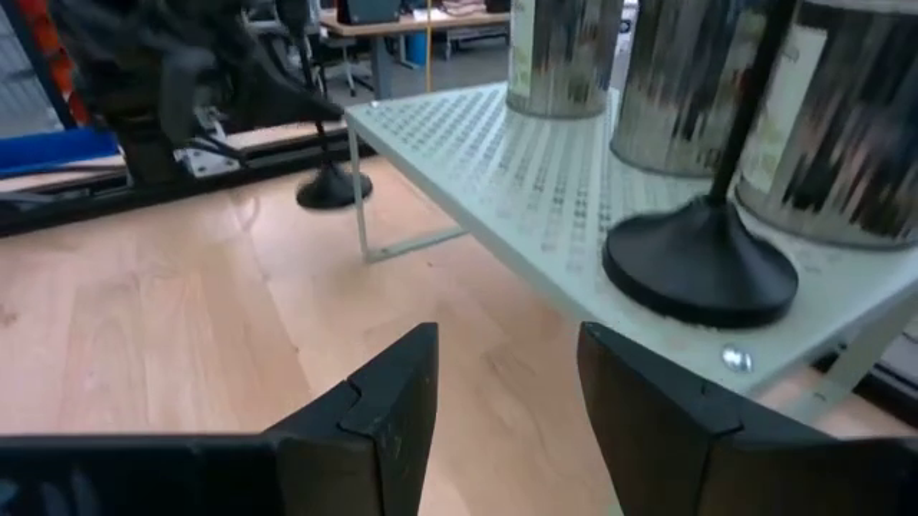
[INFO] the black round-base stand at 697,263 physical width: 4 centimeters
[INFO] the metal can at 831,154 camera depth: 18 centimeters
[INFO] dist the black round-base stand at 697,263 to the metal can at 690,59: 12 centimeters
